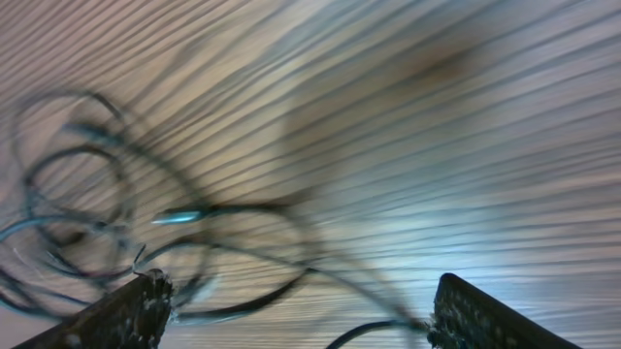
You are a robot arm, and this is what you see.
Need depth of the spot at (260,202) from the camera.
Approximately 19.3 centimetres.
Need depth of the spot at (180,235) from the camera.
Approximately 22.6 centimetres.
Need depth of the spot at (213,311) from the camera.
Approximately 25.0 centimetres.
Need depth of the spot at (302,26) from the camera.
Approximately 14.5 centimetres.
Need depth of the spot at (38,226) from the camera.
Approximately 27.7 centimetres.
Need depth of the spot at (581,297) from the camera.
Approximately 15.7 centimetres.
